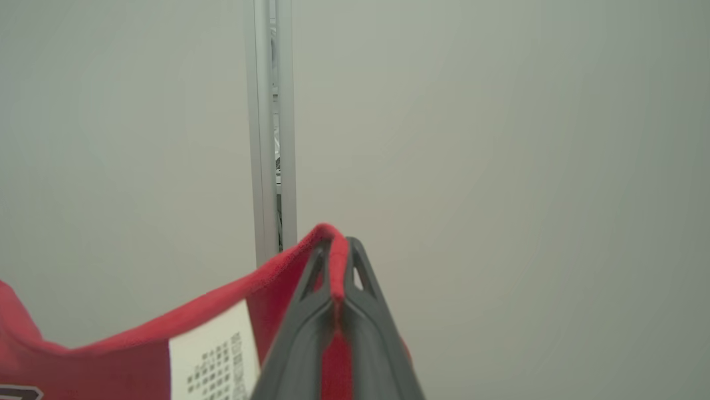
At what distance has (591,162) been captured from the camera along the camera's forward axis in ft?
1.35

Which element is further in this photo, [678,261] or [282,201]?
[282,201]

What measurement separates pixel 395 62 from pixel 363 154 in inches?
5.23

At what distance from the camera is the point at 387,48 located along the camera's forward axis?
48.0cm

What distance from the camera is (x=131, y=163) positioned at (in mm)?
644

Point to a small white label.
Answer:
[213,367]

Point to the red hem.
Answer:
(108, 367)

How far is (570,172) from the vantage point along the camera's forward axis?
420 mm

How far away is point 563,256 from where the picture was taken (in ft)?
1.40

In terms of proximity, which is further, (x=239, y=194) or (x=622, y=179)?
(x=239, y=194)

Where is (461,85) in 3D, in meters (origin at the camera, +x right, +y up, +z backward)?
(0.138, 0.151, -0.455)

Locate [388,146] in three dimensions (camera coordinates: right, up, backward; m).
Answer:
(0.046, 0.078, -0.490)

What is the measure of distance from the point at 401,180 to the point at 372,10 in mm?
244

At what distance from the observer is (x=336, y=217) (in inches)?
20.55

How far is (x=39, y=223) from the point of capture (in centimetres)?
75.7

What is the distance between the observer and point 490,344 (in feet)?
1.50

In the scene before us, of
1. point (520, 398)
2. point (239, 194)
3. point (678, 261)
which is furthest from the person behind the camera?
point (239, 194)

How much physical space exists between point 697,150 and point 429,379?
1.434 feet

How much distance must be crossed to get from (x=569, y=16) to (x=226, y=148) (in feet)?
1.72
